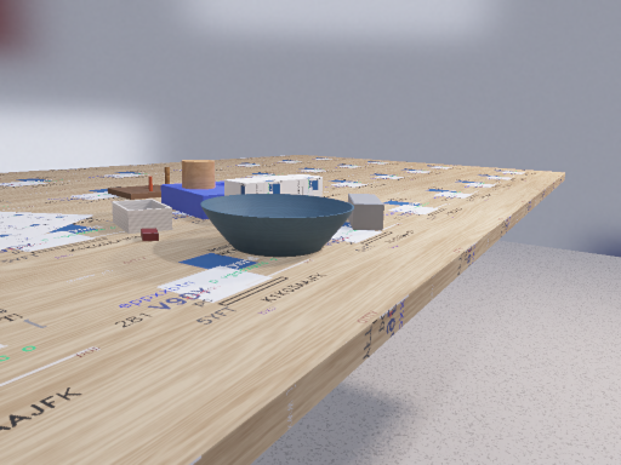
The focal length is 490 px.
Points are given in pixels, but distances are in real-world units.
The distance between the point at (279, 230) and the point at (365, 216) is 20.6 centimeters.
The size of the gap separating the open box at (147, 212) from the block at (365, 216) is 23.4 centimeters.
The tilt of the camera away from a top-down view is 78 deg.
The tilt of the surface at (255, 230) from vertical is 34 deg.
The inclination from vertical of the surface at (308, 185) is 0 deg.
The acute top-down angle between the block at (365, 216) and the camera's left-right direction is 90 deg.
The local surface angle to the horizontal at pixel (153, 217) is 90 deg.
